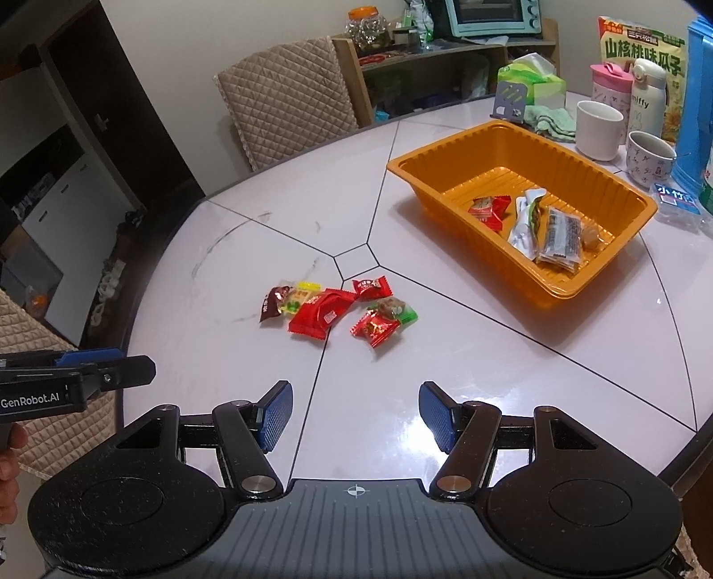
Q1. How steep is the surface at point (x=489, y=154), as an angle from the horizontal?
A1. 74 degrees

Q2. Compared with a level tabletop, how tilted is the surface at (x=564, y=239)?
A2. 4 degrees

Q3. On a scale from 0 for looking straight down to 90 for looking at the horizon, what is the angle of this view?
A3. 42 degrees

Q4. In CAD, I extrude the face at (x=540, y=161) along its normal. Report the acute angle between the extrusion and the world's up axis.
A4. 75 degrees

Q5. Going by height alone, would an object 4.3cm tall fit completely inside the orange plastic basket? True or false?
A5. True

